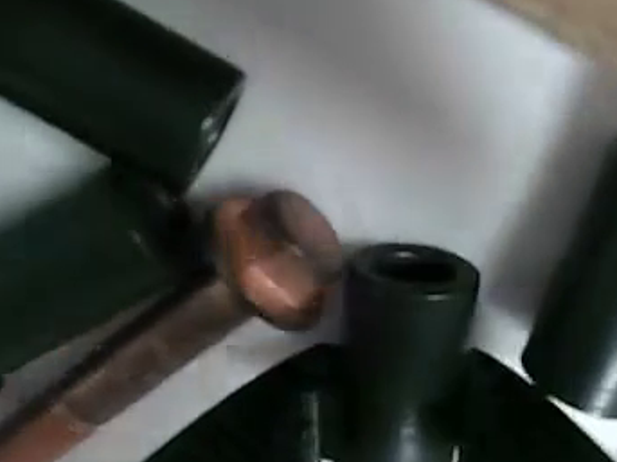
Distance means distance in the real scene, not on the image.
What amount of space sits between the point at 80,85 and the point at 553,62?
5.8cm

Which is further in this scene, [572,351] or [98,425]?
[98,425]

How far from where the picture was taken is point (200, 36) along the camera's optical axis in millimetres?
108

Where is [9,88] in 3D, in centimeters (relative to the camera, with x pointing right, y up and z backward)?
(-3.6, 1.7, -10.5)

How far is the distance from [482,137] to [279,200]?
29 mm

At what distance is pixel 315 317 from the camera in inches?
4.52

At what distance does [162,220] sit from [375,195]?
28 millimetres

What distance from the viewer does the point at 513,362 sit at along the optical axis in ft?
0.38

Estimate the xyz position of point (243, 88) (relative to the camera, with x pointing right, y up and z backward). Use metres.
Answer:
(-0.008, 0.018, -0.108)

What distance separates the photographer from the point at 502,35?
0.333ft

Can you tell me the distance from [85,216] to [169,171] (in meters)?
0.01

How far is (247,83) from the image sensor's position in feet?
0.36

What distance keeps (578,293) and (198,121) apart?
2.10 inches

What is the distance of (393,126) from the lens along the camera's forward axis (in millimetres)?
108

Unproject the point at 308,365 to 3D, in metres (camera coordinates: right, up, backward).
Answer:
(0.000, -0.019, -0.117)

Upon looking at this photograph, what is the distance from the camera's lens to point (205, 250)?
11.7 cm

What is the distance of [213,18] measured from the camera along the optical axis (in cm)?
10.7

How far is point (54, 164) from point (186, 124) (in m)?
0.02

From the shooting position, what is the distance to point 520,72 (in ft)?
0.34
